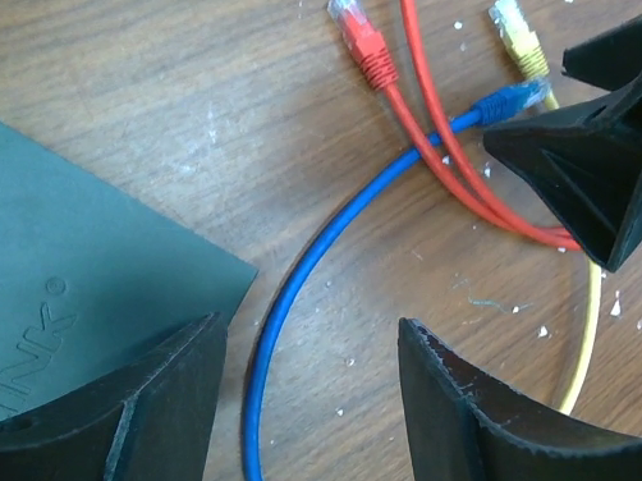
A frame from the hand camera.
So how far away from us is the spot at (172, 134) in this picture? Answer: 19.2 centimeters
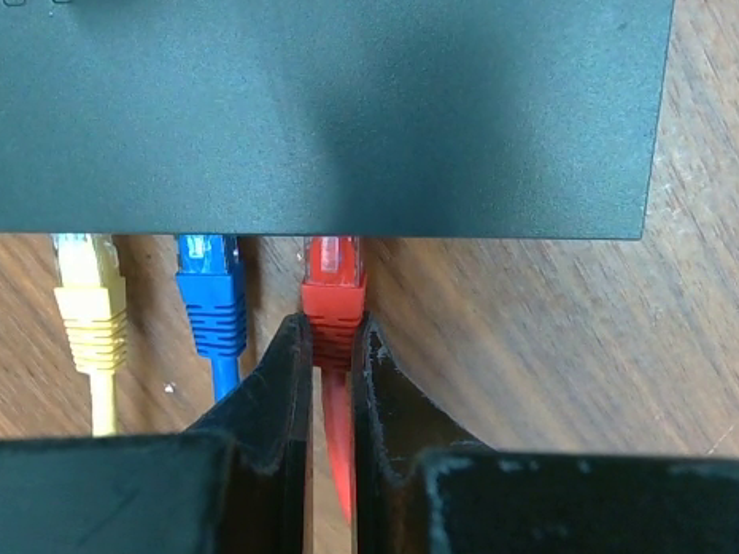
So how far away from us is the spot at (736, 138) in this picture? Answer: 12.7 centimeters
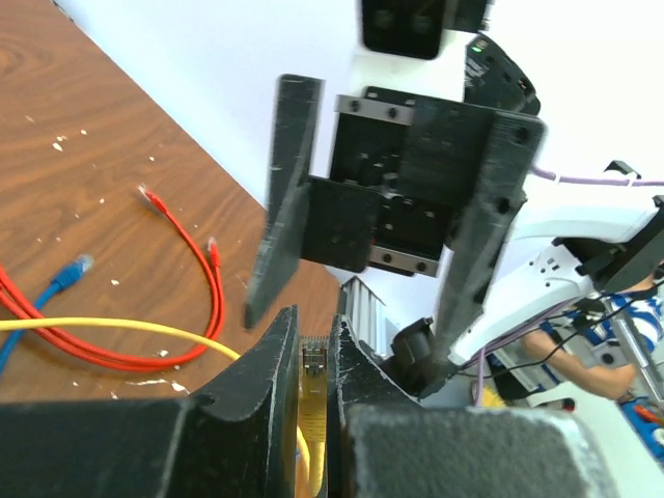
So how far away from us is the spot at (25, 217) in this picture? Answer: 35.6 centimeters
